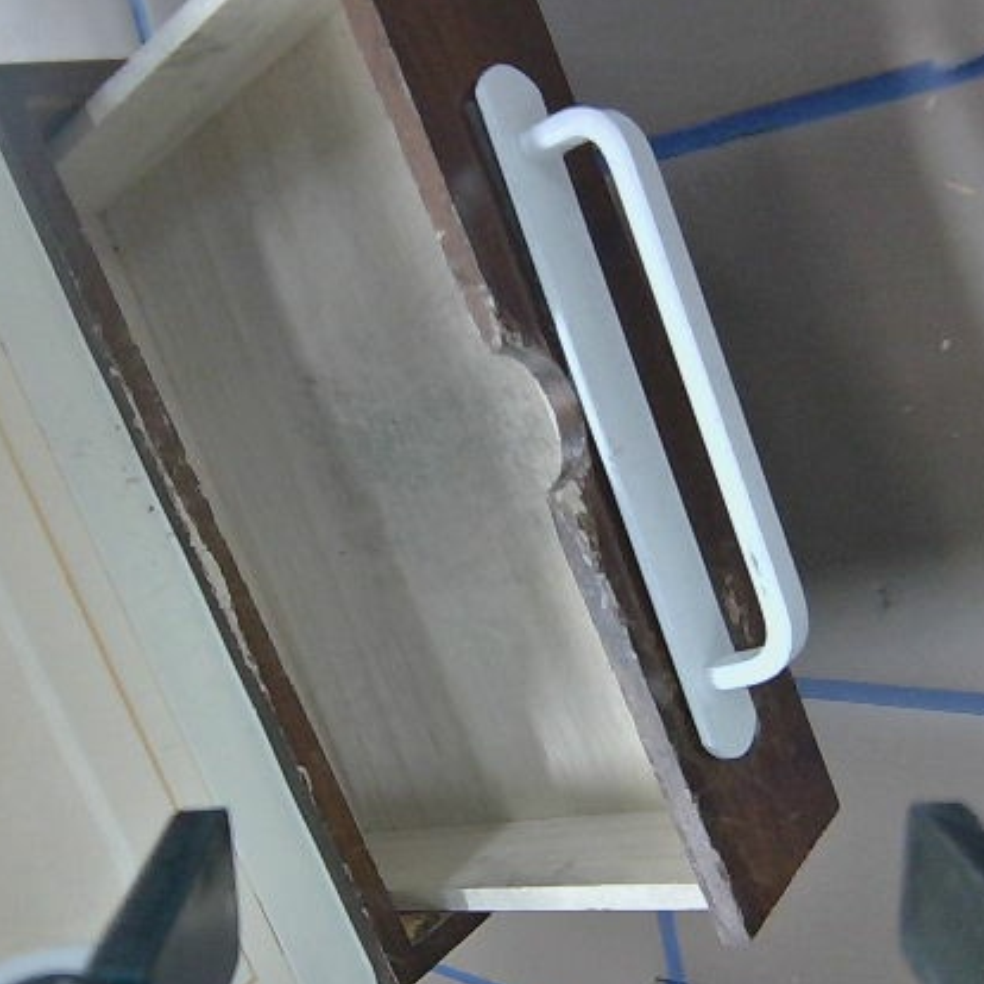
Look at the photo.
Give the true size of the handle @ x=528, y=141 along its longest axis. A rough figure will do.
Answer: Around 16 cm, longest side.
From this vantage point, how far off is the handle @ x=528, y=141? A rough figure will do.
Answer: About 30 cm from the camera.
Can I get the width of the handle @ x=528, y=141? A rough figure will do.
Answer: The handle @ x=528, y=141: about 4 cm.
